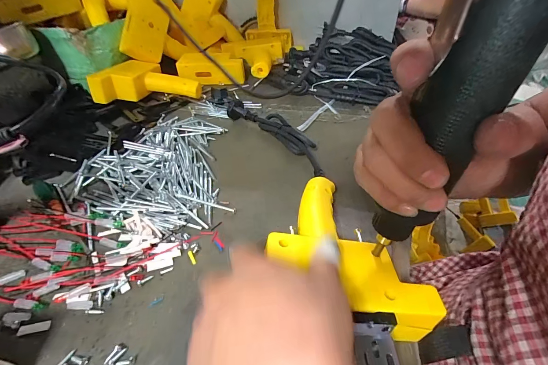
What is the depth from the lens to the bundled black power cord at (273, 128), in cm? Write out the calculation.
Edge pixels: (211, 95), (323, 172)
Physical size across the view ≈ 20.7 cm
Apparent size = sqrt((323 - 211)^2 + (172 - 95)^2) = 136 px
Focal length ≈ 270 px
Distance = focal length * physical size / apparent size = 270 * 20.7 / 136 = 41.1 cm
